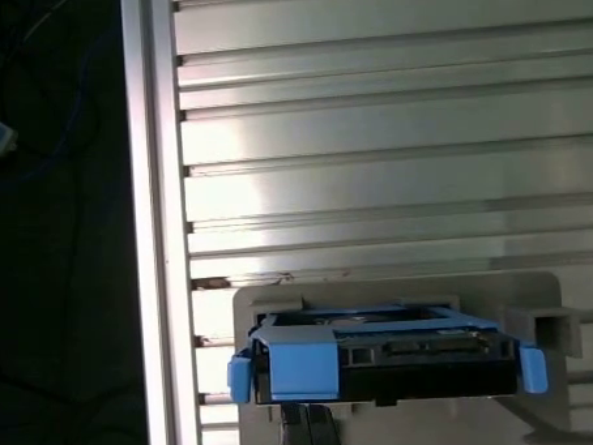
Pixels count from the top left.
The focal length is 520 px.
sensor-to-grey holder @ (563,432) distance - 22.1 centimeters.
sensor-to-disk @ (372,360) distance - 20.0 centimeters.
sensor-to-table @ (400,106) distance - 36.2 centimeters.
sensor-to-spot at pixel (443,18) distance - 36.4 centimeters.
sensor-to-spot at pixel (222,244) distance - 35.9 centimeters.
